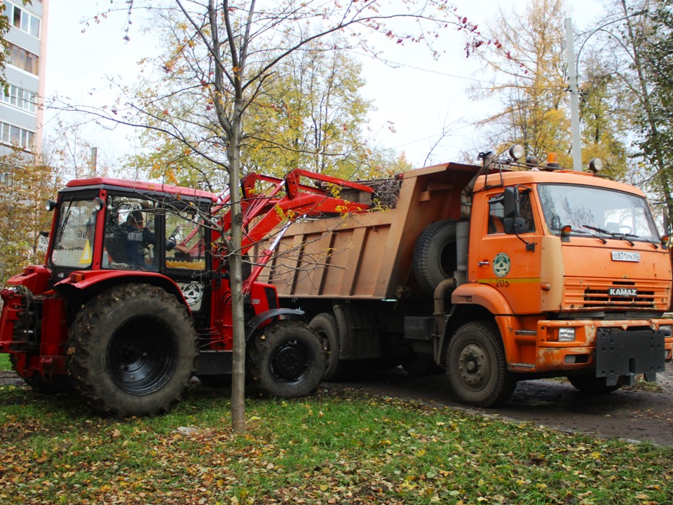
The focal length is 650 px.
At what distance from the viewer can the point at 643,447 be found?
237 inches

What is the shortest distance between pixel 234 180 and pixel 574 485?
4.25 meters

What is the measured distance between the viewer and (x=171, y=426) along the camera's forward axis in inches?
268

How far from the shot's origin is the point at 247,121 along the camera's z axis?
845 cm

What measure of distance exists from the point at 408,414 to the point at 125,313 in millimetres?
3459

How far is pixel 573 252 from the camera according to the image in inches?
303

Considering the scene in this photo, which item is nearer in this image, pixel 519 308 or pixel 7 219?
pixel 519 308

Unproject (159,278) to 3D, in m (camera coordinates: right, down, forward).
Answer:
(-2.07, 0.31, 7.63)

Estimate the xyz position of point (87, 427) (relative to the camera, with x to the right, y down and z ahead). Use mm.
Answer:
(-2602, 1832, 6836)

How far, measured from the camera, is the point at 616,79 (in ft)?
70.8

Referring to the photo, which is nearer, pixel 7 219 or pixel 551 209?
pixel 551 209

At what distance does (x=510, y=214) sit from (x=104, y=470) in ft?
17.7

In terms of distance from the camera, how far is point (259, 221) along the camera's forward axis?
30.1 ft

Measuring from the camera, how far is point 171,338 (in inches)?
294

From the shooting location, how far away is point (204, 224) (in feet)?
24.5

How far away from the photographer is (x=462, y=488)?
191 inches

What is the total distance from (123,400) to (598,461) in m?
4.78

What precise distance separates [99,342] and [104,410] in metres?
0.73

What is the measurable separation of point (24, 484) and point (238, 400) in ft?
7.04

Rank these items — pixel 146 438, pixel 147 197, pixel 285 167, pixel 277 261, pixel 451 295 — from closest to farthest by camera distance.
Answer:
pixel 146 438, pixel 147 197, pixel 451 295, pixel 277 261, pixel 285 167

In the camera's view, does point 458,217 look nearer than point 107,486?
No

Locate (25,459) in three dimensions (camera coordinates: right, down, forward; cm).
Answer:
(-266, 177, 559)

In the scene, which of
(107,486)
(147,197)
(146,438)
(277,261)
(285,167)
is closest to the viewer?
(107,486)
